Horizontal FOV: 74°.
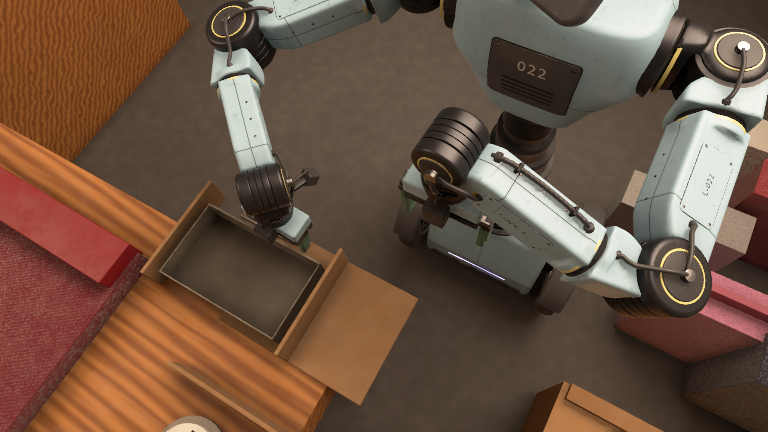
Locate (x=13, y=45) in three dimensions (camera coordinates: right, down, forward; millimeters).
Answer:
(-1209, -557, 1659)

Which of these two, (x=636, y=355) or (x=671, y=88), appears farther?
(x=636, y=355)

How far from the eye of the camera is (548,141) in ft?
3.453

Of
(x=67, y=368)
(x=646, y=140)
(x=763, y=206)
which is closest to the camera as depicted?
(x=67, y=368)

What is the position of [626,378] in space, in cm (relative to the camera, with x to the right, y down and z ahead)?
(74.1, 49.6, 155.2)

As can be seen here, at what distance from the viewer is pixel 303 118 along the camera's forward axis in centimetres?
204.0

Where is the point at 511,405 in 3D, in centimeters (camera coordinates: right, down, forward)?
(38.8, 57.7, 154.9)

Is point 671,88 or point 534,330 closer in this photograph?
point 671,88

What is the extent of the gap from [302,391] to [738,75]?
82.6 cm

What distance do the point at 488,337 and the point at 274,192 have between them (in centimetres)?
110.0

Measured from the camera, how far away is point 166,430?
2.959 ft

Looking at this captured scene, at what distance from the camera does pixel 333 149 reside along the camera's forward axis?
196.9cm

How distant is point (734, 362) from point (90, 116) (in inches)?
91.48

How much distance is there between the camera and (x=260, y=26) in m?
0.849

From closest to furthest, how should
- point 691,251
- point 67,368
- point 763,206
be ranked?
1. point 691,251
2. point 67,368
3. point 763,206

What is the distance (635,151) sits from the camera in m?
1.858

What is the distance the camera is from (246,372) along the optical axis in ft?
3.099

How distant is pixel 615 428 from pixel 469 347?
521 mm

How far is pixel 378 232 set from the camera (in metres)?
1.814

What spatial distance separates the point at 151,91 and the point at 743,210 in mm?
2200

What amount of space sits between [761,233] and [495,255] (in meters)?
0.801

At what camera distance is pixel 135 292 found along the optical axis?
1.027 meters

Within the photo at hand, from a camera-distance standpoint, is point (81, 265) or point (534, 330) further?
point (534, 330)
